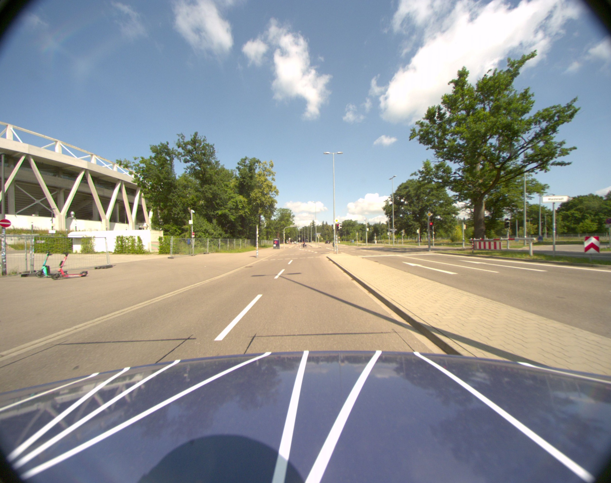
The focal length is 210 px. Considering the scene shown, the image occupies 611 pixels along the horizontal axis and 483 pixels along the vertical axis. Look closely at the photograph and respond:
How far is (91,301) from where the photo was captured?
6597 mm

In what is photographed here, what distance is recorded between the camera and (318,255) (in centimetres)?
2388

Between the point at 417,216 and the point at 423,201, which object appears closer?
the point at 423,201

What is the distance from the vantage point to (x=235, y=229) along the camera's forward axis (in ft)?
151

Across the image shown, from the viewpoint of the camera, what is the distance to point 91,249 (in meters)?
27.7

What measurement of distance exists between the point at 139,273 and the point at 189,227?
73.5ft

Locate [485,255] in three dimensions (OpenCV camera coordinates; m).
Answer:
(12.75, 0.80, 15.30)

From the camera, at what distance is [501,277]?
8.17m

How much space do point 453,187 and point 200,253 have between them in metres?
30.1

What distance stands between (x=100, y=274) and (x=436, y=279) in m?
17.0

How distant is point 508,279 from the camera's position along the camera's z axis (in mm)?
7807

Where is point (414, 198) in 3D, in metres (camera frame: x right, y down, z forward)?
(30.30, -12.66, 60.46)

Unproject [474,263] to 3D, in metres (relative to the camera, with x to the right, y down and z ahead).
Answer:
(9.78, 1.15, 12.47)

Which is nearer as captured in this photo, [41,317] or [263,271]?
[41,317]

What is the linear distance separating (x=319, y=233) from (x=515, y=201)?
34775mm

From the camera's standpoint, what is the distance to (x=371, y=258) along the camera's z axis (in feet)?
57.7

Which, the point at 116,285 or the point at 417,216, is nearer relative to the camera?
the point at 116,285

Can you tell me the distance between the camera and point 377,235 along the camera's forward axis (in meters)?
79.6

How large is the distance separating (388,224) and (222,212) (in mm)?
53966

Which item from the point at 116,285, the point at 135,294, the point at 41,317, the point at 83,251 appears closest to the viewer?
the point at 41,317

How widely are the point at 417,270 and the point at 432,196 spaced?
205 feet

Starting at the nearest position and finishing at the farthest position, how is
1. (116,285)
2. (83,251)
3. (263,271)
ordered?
(116,285) → (263,271) → (83,251)

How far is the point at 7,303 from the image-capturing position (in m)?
6.39
